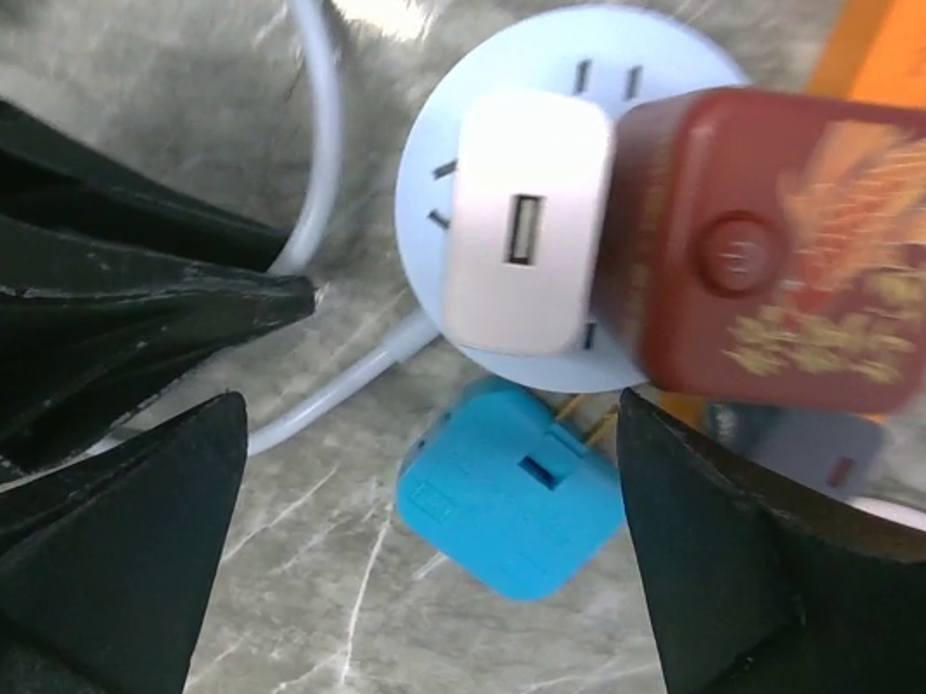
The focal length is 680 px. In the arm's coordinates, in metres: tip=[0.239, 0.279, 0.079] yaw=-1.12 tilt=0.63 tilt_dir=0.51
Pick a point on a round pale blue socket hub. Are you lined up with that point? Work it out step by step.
Round pale blue socket hub: pixel (620, 57)
Spot straight below the gripper: (442, 342)
Error right in the picture ≈ 0.045 m
Error up in the picture ≈ 0.077 m
Picture right, in the arm's axes = (cos(yaw), sin(yaw)) = (cos(-1.12), sin(-1.12)) = (0.436, -0.900)
Picture up, in the arm's axes = (-sin(yaw), cos(yaw)) = (0.900, 0.436)
Move = error right × picture right + error up × picture up = 0.045 × (0.436, -0.900) + 0.077 × (0.900, 0.436) = (0.089, -0.007) m
Goal = tip + move = (0.239, 0.279) + (0.089, -0.007) = (0.328, 0.272) m
Distance to move = √(0.089² + (-0.007)²) = 0.089 m
Lined up (within 0.02 m)? 0.089 ≥ 0.02, so no
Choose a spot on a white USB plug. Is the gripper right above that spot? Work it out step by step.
White USB plug: pixel (535, 149)
Spot straight below the gripper: (442, 342)
Error right in the picture ≈ 0.021 m
Error up in the picture ≈ 0.055 m
Picture right, in the arm's axes = (cos(yaw), sin(yaw)) = (cos(-1.12), sin(-1.12)) = (0.436, -0.900)
Picture up, in the arm's axes = (-sin(yaw), cos(yaw)) = (0.900, 0.436)
Move = error right × picture right + error up × picture up = 0.021 × (0.436, -0.900) + 0.055 × (0.900, 0.436) = (0.059, 0.005) m
Goal = tip + move = (0.239, 0.279) + (0.059, 0.005) = (0.298, 0.284) m
Distance to move = √(0.059² + 0.005²) = 0.059 m
Lined up (within 0.02 m)? 0.059 ≥ 0.02, so no
